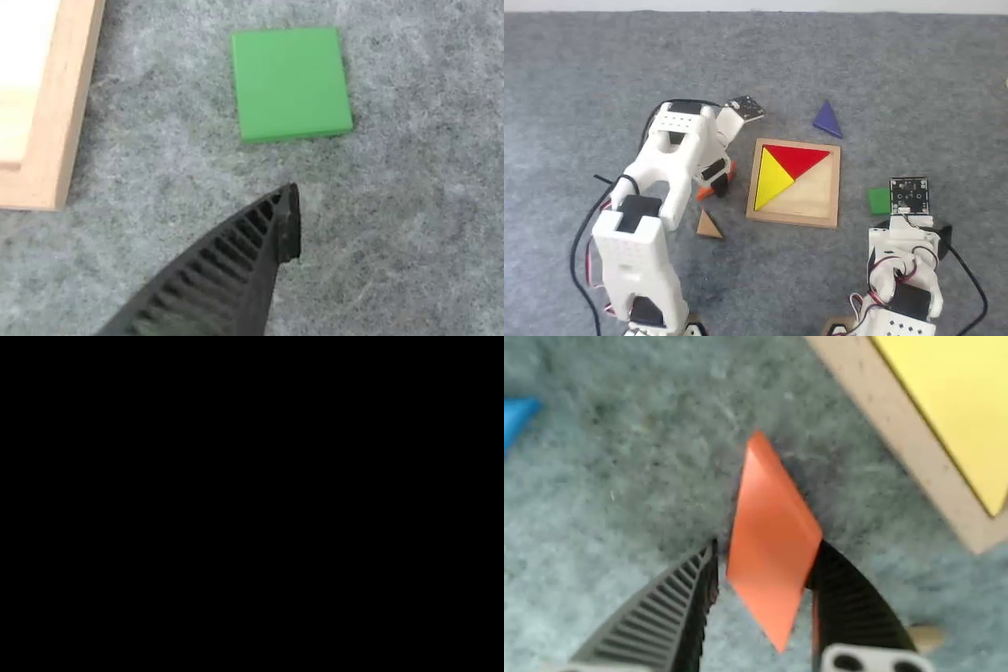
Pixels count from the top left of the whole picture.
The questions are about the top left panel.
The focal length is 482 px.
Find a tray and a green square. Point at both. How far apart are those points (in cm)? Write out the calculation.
Tray: pixel (78, 60), depth ≈ 14.5 cm
Green square: pixel (291, 83), depth ≈ 15.6 cm
Offset in the image plane ≈ 6.3 cm
Depth offset = 15.6 - 14.5 = 1.1 cm
Straight-line distance = √(offset in the image plane² + depth offset²) = √(6.3² + 1.1²) = 6.4 cm
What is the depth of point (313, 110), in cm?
15.5
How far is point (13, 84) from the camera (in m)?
0.15
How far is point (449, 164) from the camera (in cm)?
16.7
